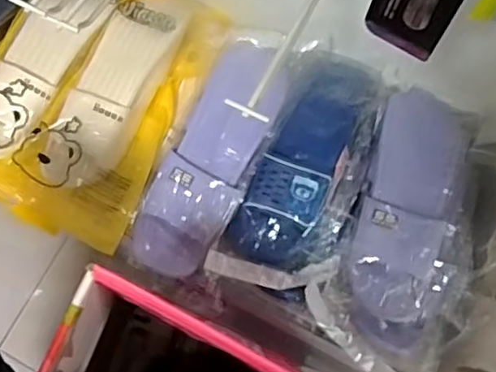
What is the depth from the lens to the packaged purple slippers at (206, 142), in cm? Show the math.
Opposite edges: (277, 35), (151, 271)
Physical span across the view: about 35.9 cm
Apparent span = sqrt((277 - 151)^2 + (271 - 35)^2) = 268 px
Focal length: about 620 px
Distance from the camera = focal length * physical span / apparent span = 620 * 35.9 / 268 = 83.1 cm
